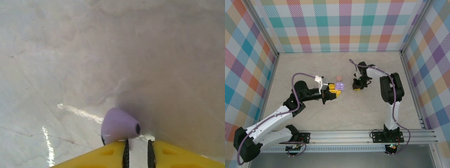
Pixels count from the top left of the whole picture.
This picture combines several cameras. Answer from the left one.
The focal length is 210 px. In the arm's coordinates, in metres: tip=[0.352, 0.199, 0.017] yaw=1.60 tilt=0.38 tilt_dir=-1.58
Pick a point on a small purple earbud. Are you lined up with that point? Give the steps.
Small purple earbud: pixel (119, 125)
Going straight down, the gripper lands at: (142, 142)
Error right in the picture: about -0.008 m
Error up in the picture: about 0.012 m
Picture right, in the arm's axes = (cos(yaw), sin(yaw)) = (cos(1.60), sin(1.60)) = (-0.029, 1.000)
Picture up, in the arm's axes = (-sin(yaw), cos(yaw)) = (-1.000, -0.029)
Move = error right * picture right + error up * picture up = -0.008 * (-0.029, 1.000) + 0.012 * (-1.000, -0.029) = (-0.012, -0.008) m
New position = tip + move = (0.352, 0.199) + (-0.012, -0.008) = (0.340, 0.191) m
Length of the move = sqrt((-0.012)^2 + (-0.008)^2) = 0.014 m
Lined up (within 0.02 m)? 0.014 < 0.02, so yes
